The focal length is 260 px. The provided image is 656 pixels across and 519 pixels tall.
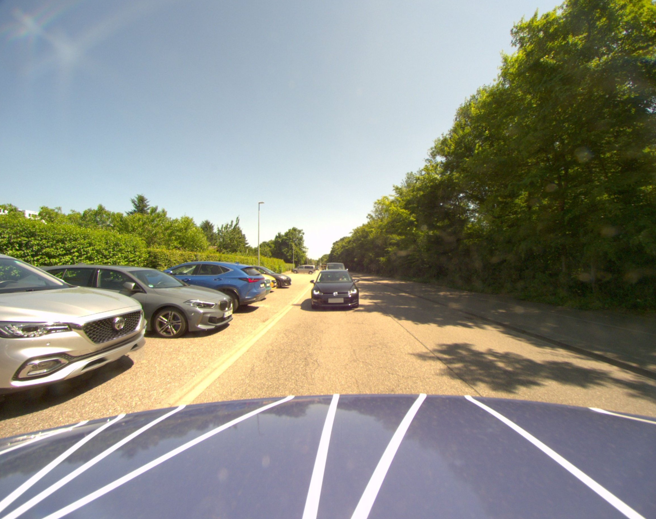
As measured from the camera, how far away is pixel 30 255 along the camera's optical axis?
730cm

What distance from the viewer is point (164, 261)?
14133mm

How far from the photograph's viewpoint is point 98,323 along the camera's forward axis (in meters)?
3.22

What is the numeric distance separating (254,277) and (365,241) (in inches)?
1787

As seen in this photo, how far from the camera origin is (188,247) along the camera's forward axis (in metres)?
18.6

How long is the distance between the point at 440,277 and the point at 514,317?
12789 millimetres

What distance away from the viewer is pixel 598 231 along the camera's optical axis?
8042mm

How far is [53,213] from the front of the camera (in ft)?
106

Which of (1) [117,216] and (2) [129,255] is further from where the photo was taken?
(1) [117,216]

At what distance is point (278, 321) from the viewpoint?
813 cm

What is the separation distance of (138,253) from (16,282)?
844cm

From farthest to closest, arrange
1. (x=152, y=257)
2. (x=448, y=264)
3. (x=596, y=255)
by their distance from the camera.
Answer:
(x=448, y=264) > (x=152, y=257) > (x=596, y=255)

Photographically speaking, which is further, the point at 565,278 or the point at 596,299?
the point at 565,278

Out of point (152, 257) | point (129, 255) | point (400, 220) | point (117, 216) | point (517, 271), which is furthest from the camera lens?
point (400, 220)

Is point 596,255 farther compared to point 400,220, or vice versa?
point 400,220

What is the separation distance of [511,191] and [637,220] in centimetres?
341

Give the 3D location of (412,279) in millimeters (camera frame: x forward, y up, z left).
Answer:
(28221, -2313, -9457)

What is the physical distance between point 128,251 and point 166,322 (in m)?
7.60

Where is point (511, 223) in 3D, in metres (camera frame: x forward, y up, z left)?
(15.69, 2.23, -11.48)

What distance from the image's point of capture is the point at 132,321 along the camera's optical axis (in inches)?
145

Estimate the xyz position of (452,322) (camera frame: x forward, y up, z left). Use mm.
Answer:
(8450, -2130, -4208)

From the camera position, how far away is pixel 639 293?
790cm

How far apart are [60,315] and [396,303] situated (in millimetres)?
11547
